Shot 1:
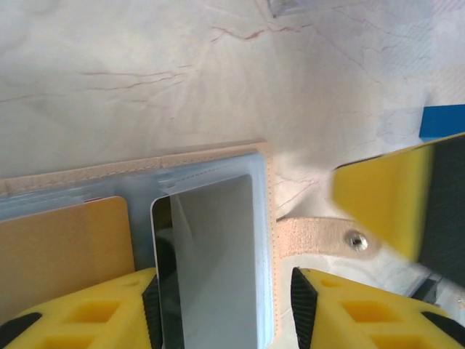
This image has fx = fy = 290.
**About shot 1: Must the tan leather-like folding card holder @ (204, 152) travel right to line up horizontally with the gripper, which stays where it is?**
yep

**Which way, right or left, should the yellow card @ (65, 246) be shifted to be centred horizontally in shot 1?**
right

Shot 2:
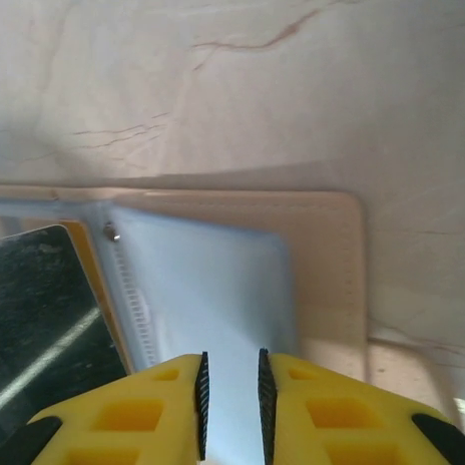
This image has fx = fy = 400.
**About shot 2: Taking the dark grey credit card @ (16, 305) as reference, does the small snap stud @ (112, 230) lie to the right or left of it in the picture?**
right

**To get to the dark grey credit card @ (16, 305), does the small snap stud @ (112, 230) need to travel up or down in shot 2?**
down

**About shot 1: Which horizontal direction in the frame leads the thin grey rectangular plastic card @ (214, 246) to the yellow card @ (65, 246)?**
left

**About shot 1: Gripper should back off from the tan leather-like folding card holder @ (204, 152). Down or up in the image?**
down

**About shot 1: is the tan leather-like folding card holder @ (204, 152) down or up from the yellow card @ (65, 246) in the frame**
up

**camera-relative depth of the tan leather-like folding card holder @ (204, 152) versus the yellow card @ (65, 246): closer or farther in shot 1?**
farther

